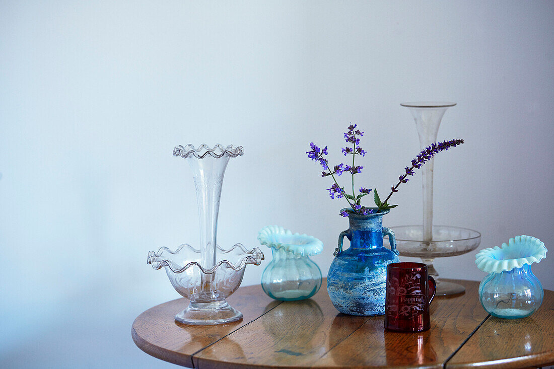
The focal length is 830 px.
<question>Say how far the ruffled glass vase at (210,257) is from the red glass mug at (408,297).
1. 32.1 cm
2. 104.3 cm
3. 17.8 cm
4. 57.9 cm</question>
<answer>1. 32.1 cm</answer>
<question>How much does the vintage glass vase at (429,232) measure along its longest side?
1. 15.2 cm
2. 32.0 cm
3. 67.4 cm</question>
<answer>2. 32.0 cm</answer>
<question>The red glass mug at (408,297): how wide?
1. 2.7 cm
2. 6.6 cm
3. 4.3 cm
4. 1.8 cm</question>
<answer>2. 6.6 cm</answer>
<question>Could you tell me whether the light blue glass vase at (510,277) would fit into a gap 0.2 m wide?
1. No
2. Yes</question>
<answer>2. Yes</answer>
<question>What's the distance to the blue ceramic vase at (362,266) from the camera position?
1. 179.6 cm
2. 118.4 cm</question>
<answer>2. 118.4 cm</answer>
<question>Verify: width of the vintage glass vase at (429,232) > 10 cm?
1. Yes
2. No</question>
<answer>1. Yes</answer>
